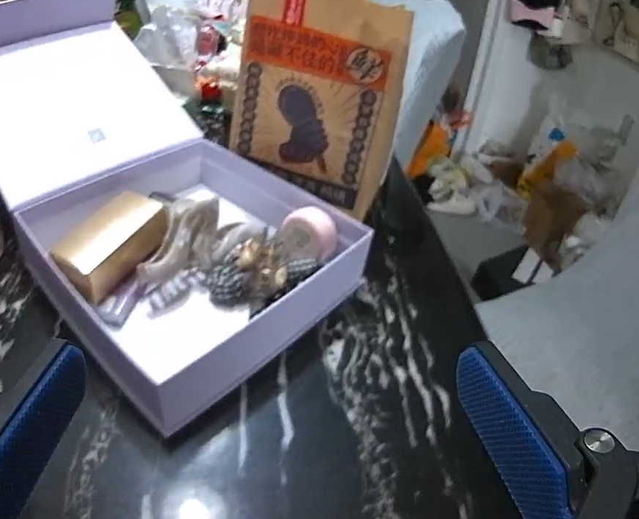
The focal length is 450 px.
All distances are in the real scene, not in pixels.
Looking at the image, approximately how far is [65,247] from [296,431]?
214mm

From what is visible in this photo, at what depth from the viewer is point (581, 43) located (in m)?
1.780

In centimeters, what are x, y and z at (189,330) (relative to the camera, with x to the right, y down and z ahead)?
(-9.9, 5.6, 33.7)

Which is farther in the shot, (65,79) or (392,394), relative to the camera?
(65,79)

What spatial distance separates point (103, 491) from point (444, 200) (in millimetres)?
1908

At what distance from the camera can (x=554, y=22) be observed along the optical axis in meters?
1.592

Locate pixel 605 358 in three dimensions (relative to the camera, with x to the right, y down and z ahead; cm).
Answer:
(50.0, 18.3, 66.6)

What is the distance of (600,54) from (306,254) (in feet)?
7.554

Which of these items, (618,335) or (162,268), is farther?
(618,335)

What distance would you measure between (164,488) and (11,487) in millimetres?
202

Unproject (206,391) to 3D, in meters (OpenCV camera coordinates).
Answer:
(-0.071, 0.087, 0.280)

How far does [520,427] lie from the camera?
0.085m

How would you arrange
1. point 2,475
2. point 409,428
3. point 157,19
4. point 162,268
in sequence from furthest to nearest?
point 157,19
point 162,268
point 409,428
point 2,475

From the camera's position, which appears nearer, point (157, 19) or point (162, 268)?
point (162, 268)

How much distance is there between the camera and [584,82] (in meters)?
1.914

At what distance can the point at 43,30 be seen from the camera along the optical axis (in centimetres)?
41.0

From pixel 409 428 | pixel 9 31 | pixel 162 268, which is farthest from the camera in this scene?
pixel 9 31

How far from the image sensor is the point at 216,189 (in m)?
0.484

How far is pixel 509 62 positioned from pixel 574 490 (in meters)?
2.189

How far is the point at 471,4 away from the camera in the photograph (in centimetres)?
196.3

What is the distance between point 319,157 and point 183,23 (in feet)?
1.072

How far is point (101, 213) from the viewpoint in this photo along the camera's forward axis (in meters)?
0.332

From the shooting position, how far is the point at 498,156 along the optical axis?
7.013ft
